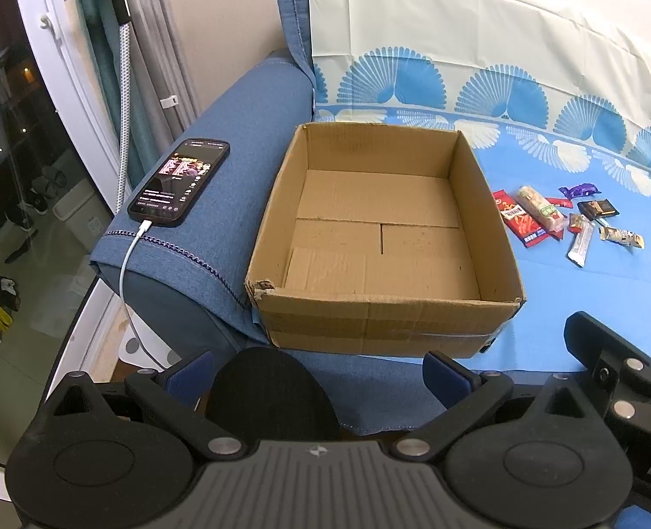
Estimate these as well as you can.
Distance of the spot at pixel x=141, y=146 from the lens? [cm] Just the number. 77.7
Not the pixel distance, the real one: how far is the spot at pixel x=433, y=11 from the spot at pixel x=143, y=236? [cm] Just the number. 76.5
For this image, determine the depth of the spot at pixel x=378, y=222. [cm] Just the number. 49.4
Give me the depth of the spot at pixel x=143, y=236. [cm] Just the number. 30.9
the depth at the spot at pixel x=333, y=15? [cm] Just the number. 59.4
what is distance of the spot at pixel x=87, y=167 to the camera
[cm] Just the number. 84.0
depth of the spot at pixel x=433, y=11
[cm] Just the number. 54.7
